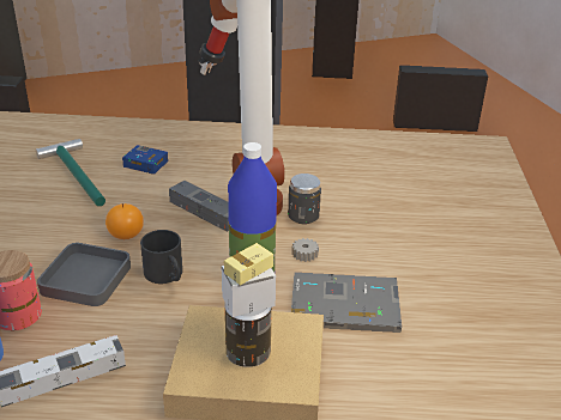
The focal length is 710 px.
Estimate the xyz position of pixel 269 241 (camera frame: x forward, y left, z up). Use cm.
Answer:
(131.6, 2.0, -5.7)

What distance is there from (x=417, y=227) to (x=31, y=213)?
85.7 centimetres

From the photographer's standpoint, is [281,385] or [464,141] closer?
[281,385]

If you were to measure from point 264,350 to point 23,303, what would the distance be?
0.443 m

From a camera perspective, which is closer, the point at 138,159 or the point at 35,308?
the point at 35,308

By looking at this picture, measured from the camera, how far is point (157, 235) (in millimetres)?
1433

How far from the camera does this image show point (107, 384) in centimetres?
119.6

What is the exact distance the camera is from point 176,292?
4.561 feet

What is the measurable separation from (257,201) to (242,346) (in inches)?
10.31

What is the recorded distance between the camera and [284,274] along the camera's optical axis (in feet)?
4.730

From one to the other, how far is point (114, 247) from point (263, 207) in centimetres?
40.5

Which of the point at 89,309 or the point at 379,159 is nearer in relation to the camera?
the point at 89,309

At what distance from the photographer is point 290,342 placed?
1207 mm

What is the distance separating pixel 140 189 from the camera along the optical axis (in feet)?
5.551

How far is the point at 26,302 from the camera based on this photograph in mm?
1272

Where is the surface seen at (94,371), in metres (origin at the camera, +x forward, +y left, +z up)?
(1.203, 0.309, -0.268)

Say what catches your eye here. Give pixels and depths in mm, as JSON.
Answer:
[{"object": "jar", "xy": [12, 290], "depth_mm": 1242}, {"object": "box", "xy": [241, 388], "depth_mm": 1123}]

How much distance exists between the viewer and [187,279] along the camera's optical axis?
4.670 ft
